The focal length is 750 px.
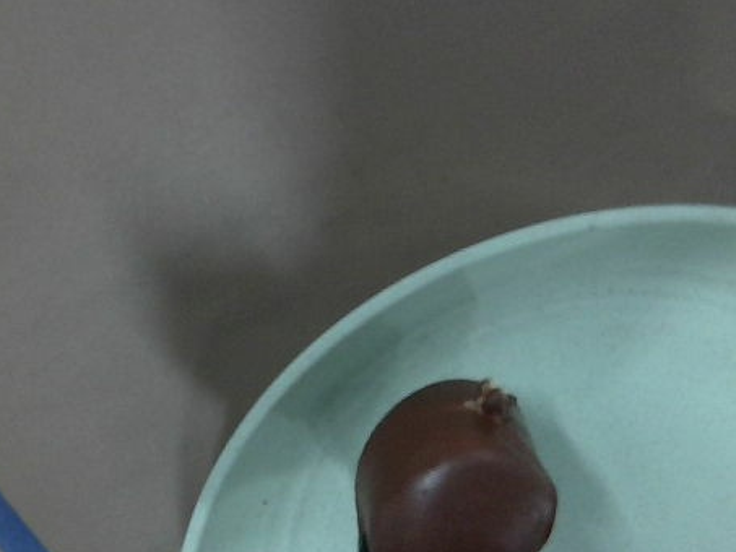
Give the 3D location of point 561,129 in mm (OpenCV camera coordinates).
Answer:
(40, -31, 157)

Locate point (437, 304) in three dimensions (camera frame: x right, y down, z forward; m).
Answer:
(0.014, 0.006, 0.151)

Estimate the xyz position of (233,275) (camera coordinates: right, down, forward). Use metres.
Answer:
(-0.029, 0.000, 0.164)

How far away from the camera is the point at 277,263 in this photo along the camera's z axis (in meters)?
0.164

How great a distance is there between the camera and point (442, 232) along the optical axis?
0.163 meters

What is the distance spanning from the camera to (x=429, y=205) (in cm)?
16.1

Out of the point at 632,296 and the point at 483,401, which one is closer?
the point at 483,401

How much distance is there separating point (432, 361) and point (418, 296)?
2.6 cm

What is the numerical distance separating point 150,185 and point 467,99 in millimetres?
68

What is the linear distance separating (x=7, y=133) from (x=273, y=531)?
4.07 inches

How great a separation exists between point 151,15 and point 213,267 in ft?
0.169

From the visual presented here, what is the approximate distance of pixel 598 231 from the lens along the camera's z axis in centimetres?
13.8

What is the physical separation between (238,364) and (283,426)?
2.2cm

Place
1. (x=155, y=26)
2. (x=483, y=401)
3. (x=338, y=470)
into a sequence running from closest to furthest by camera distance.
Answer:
(x=483, y=401)
(x=155, y=26)
(x=338, y=470)

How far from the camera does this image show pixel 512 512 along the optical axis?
0.386 feet

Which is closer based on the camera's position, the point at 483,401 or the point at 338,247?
the point at 483,401

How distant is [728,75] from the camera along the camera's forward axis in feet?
0.510

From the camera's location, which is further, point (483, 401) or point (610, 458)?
point (610, 458)

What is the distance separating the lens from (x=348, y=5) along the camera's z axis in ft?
0.493

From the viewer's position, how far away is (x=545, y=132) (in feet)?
0.517

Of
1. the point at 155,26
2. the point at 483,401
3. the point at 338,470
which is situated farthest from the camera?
the point at 338,470

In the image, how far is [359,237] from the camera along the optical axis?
0.162 m
